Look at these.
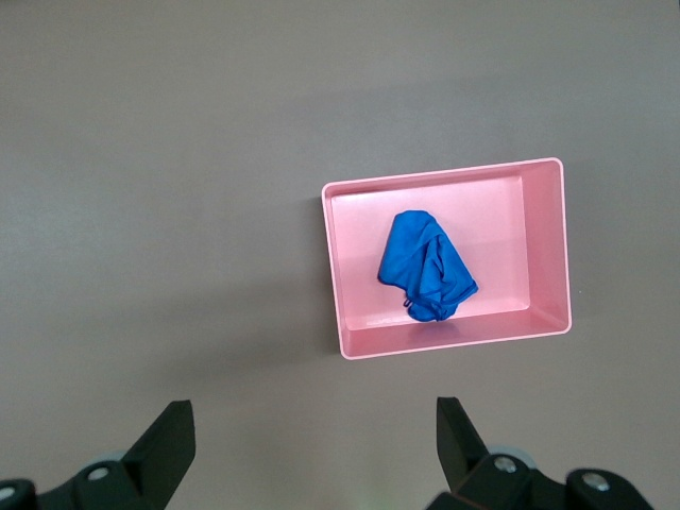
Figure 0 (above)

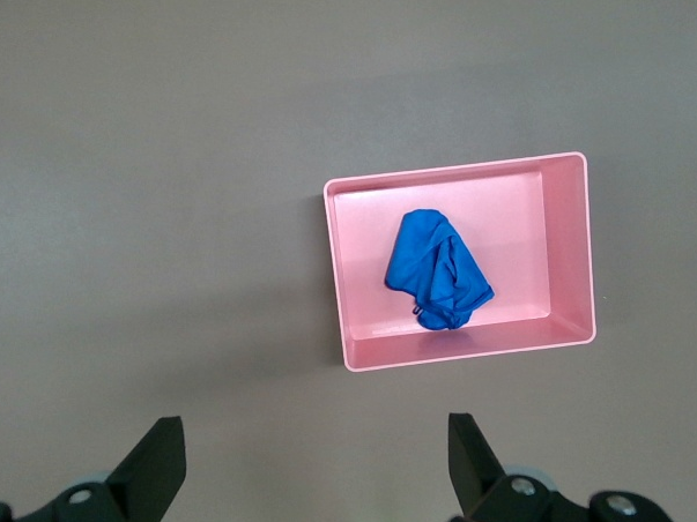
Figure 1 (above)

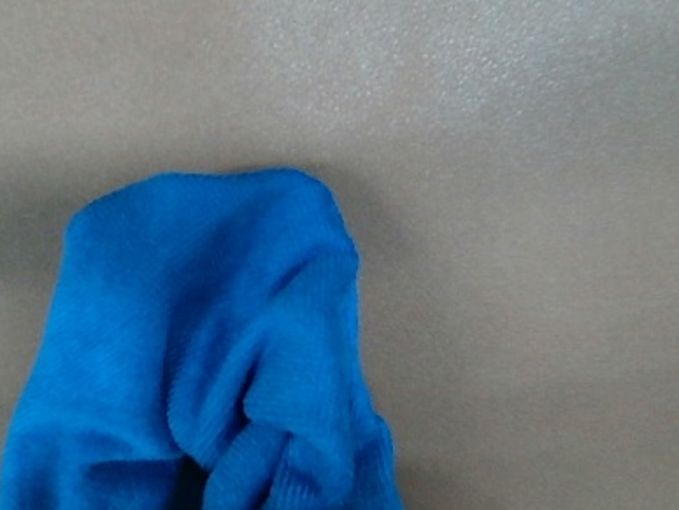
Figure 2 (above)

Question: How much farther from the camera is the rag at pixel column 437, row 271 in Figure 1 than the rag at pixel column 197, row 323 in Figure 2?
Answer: 469 mm

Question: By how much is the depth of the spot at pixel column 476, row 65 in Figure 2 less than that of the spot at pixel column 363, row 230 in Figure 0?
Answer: 499 mm

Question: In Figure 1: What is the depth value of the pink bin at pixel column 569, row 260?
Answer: 593 mm

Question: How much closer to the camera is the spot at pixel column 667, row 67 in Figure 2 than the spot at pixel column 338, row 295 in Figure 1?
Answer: 416 mm

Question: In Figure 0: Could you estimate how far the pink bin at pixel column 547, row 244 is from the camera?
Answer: 587 mm

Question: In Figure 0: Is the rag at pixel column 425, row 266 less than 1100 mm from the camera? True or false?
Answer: true

